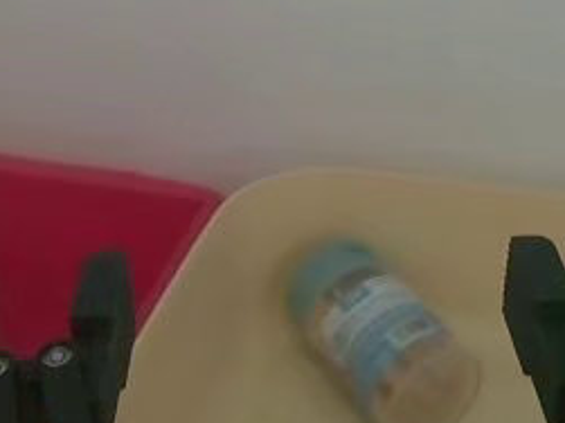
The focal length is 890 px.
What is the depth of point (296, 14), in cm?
41.8
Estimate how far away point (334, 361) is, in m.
0.381
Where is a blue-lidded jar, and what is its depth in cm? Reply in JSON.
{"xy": [381, 343], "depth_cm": 36.2}
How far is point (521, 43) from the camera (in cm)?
39.5
